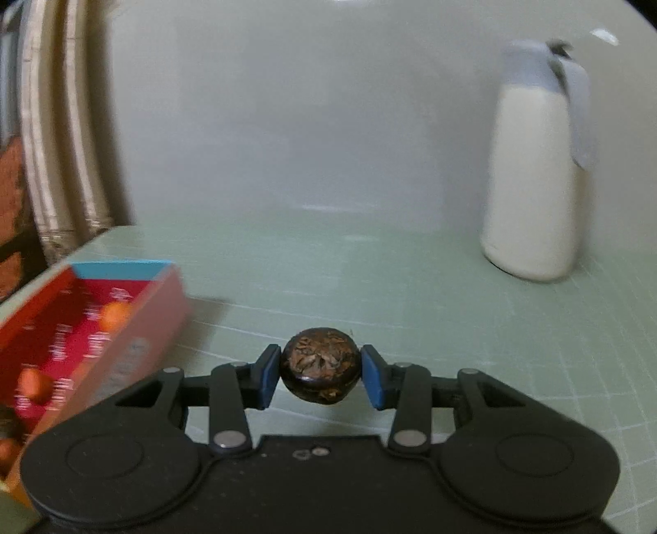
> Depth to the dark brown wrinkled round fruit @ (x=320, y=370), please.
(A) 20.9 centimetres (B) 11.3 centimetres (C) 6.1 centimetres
B
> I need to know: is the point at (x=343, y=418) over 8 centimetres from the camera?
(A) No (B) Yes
B
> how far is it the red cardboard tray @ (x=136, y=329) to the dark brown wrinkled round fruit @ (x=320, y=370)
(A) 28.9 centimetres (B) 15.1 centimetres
B
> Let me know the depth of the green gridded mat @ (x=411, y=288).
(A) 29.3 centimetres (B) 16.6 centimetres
A
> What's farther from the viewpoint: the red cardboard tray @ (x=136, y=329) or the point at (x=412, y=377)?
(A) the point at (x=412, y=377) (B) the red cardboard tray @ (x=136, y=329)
B
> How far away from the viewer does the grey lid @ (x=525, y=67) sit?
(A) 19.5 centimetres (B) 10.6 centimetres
A
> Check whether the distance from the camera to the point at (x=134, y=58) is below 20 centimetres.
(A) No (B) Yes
A
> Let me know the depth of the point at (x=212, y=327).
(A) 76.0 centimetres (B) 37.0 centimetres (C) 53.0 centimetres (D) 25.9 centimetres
D
